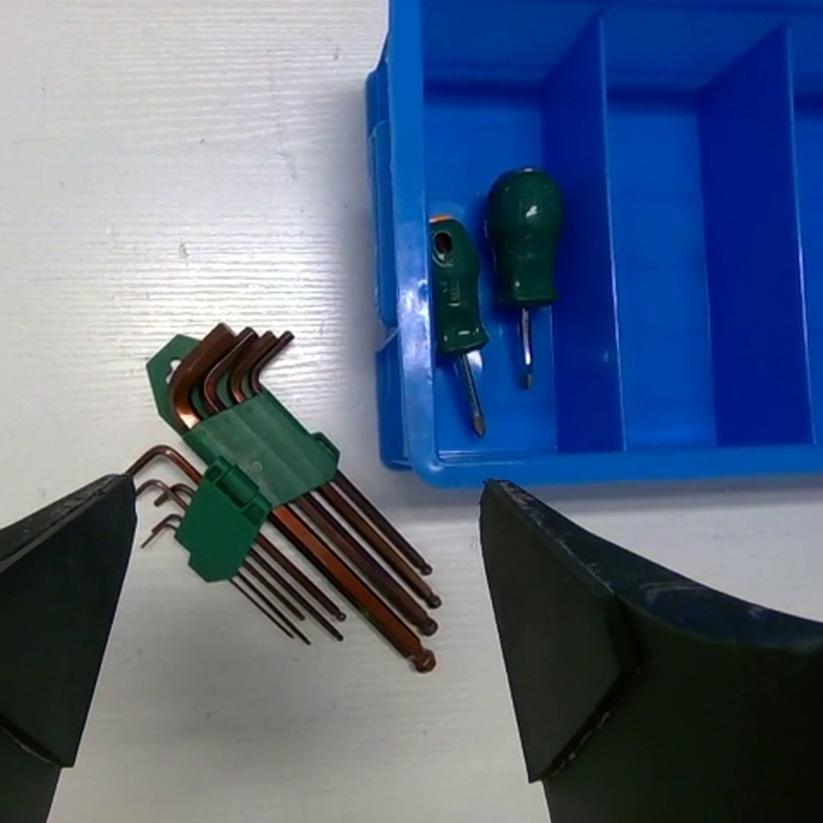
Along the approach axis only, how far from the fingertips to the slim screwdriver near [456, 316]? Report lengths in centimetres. About 14 centimetres, forward only.
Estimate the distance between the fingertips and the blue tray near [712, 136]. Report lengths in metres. Roughly 0.30 metres.
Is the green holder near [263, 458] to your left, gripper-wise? Yes.
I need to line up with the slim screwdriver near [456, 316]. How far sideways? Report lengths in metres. Approximately 0.06 metres to the right.
